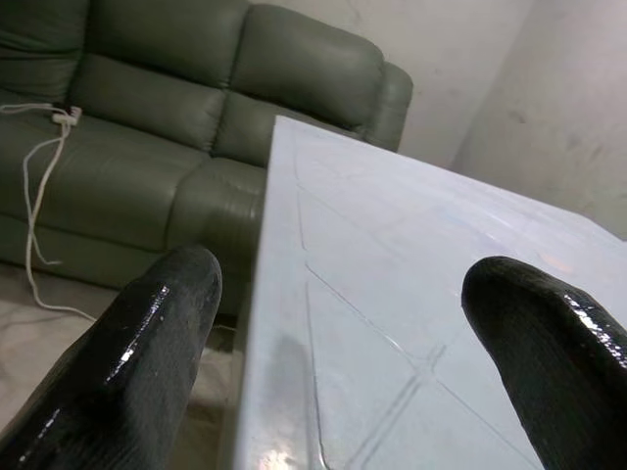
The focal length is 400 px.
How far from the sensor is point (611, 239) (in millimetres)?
780

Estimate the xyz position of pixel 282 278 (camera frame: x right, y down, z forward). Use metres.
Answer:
(-0.023, 0.029, 0.257)

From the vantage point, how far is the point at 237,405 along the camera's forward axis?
0.164 metres

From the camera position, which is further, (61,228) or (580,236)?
(61,228)

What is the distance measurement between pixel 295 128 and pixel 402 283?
446 millimetres

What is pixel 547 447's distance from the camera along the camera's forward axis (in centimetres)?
7.2

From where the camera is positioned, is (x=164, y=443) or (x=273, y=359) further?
(x=273, y=359)

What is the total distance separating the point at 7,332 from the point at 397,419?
1.088 m

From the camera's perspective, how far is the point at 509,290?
0.084 meters

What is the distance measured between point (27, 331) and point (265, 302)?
1.011 metres

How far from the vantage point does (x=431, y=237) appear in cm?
43.8

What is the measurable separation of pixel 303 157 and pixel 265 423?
43.8 centimetres

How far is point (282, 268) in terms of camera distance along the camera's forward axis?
26.7 centimetres

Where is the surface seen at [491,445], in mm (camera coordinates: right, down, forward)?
(82, 100, 187)

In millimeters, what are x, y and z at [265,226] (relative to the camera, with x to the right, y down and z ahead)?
(-42, -6, 318)

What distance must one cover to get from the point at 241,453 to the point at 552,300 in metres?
0.120

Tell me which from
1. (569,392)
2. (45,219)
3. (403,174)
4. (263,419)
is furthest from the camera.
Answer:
(45,219)

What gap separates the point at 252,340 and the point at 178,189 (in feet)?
2.783

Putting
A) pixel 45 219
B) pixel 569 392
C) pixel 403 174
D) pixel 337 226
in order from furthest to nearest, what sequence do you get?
pixel 45 219 → pixel 403 174 → pixel 337 226 → pixel 569 392

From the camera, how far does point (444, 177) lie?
2.513 feet

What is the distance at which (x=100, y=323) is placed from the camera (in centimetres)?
6.5

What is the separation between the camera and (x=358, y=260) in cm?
31.9

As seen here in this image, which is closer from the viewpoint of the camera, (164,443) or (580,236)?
(164,443)
